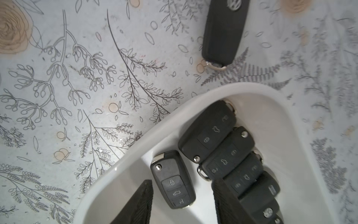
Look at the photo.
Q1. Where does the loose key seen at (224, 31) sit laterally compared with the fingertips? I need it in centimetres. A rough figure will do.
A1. Right 4 cm

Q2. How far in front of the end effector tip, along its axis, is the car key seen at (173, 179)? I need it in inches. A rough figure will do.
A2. Around 1 in

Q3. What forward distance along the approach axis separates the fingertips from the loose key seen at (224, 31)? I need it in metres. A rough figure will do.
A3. Around 0.07 m

